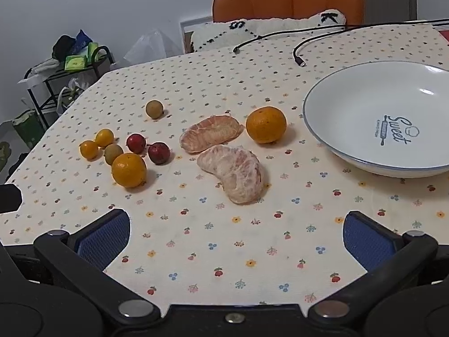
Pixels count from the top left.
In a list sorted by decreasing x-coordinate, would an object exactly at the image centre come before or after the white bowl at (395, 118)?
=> after
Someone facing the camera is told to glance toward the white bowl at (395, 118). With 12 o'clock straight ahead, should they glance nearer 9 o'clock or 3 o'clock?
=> 9 o'clock
